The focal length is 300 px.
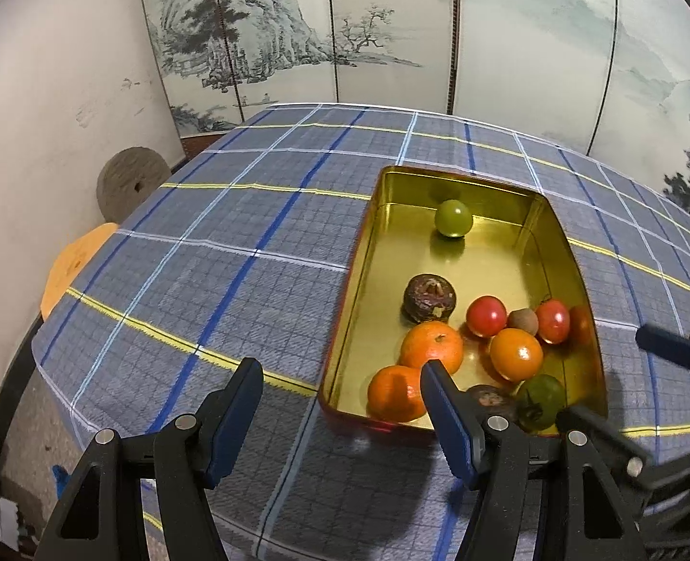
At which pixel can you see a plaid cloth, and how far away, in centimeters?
[223, 267], 26.4 centimeters

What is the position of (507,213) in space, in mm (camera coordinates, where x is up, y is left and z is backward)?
(72, -173, -275)

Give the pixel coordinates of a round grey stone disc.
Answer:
(132,187)

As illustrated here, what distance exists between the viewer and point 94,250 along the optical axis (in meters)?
0.562

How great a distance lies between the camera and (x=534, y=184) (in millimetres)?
347

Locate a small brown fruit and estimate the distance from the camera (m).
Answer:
(522, 321), 0.185 m

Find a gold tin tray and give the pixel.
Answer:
(362, 267)

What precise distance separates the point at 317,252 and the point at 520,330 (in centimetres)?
18.4

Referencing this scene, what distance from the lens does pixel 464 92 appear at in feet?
2.337

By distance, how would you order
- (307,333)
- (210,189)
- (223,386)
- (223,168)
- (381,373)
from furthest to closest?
1. (223,168)
2. (210,189)
3. (307,333)
4. (223,386)
5. (381,373)

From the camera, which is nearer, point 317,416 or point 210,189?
point 317,416

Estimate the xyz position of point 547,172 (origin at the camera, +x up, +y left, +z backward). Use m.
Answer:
(0.176, -0.329, -0.374)

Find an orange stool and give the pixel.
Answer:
[76,267]

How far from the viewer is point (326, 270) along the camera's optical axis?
25.5 centimetres

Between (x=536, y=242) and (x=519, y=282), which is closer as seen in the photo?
(x=519, y=282)

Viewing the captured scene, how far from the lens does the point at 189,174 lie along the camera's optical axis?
1.320ft

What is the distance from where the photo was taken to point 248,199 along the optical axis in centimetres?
33.5

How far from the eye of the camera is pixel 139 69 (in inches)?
38.42

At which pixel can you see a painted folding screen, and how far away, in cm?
(339,30), 80.1 cm

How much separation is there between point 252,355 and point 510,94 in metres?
0.947

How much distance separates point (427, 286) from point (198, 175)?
1.239ft

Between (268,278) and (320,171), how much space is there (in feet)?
0.610

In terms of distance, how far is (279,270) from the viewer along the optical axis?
258 millimetres
